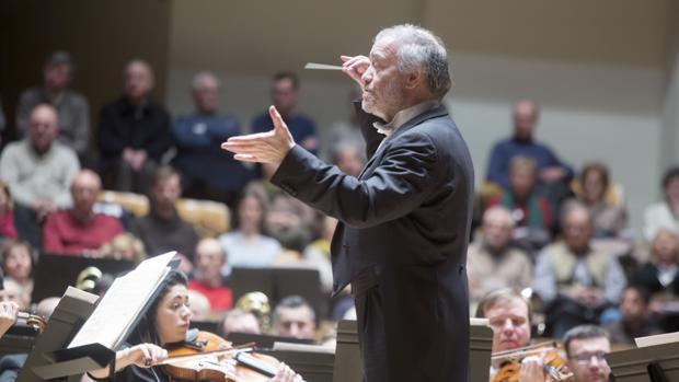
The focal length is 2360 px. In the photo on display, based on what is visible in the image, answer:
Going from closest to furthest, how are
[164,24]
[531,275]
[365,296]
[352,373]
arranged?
[365,296], [352,373], [531,275], [164,24]

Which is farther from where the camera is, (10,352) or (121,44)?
(121,44)

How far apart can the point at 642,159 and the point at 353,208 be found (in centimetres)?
1657

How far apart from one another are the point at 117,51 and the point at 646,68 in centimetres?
503

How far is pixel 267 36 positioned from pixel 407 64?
15.4 metres

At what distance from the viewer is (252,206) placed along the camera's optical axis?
17031mm

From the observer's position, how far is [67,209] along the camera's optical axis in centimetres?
1609

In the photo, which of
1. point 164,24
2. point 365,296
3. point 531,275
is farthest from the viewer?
point 164,24

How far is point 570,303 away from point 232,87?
6884mm

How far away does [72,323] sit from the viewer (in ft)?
24.8

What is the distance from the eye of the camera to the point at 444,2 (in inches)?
861

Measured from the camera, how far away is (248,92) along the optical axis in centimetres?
2219

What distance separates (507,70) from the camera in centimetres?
2236

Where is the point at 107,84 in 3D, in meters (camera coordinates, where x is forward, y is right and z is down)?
(22.31, -2.19, -1.01)

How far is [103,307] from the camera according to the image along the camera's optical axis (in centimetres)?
718

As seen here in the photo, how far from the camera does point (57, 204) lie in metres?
16.8

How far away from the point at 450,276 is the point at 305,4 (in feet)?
51.6

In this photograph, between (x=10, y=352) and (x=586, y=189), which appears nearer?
(x=10, y=352)

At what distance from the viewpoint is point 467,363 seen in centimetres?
658

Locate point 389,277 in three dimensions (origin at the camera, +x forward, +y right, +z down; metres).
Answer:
(6.41, 0.14, 0.24)

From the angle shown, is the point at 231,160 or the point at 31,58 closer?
the point at 231,160

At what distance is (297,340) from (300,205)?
26.5ft

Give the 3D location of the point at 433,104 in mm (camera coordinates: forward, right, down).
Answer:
(6785, 270, -249)
